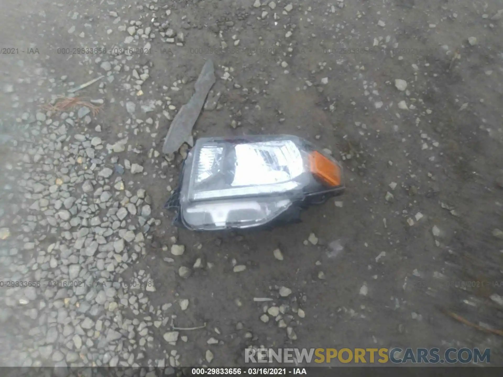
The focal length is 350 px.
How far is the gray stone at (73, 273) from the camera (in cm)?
163.6
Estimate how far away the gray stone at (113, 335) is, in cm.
157.0
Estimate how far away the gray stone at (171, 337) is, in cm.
156.4
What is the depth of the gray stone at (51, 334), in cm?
157.2
